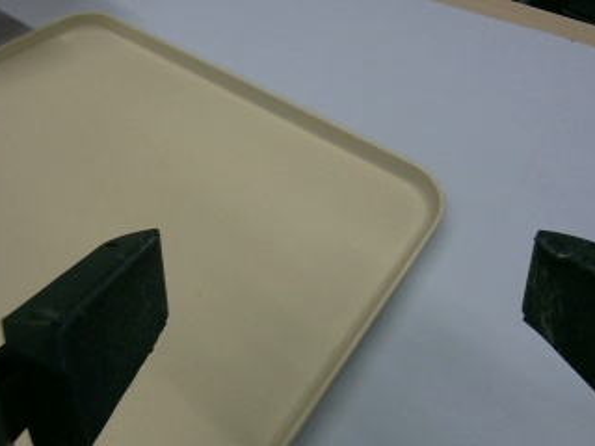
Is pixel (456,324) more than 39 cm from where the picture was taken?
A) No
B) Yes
A) No
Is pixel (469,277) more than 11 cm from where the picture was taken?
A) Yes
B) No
A) Yes
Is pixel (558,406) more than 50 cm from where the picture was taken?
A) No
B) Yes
A) No
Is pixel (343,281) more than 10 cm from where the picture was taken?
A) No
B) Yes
B) Yes
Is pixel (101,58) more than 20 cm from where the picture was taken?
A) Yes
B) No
A) Yes
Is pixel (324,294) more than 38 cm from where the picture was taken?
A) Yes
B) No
B) No
